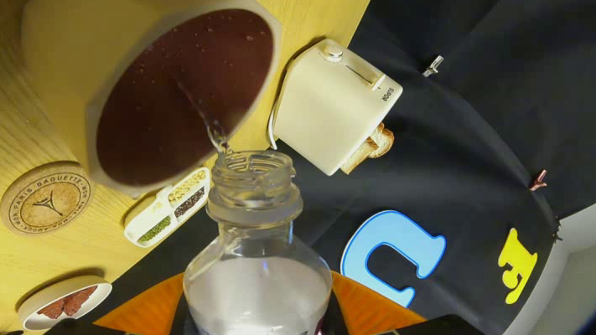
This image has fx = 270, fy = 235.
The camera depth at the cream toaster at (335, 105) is 0.368 m.
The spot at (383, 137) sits 0.476 m from the camera.
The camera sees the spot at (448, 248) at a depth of 0.732 m.
